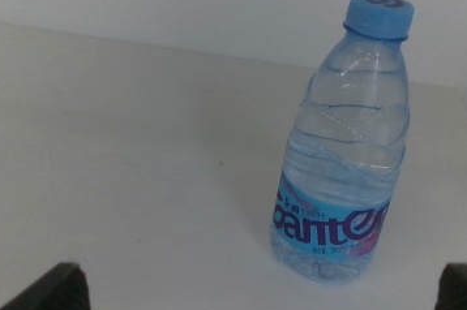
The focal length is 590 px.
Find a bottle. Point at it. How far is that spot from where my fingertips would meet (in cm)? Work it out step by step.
Where the fingertips would meet: pixel (262, 306), depth ≈ 11.9 cm
Bottle: pixel (346, 140), depth ≈ 29.9 cm
Ahead = object depth - fingertip depth = 29.9 - 11.9 = 18.0 cm
Right of the fingertips ≈ 5.4 cm
Down from the fingertips ≈ -3.6 cm
Distance = √(ahead² + right² + down²) = √(18.0² + 5.4² + (-3.6)²) = 19.1 cm
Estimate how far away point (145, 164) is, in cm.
43.6
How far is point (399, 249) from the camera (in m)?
0.389
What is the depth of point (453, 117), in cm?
58.7
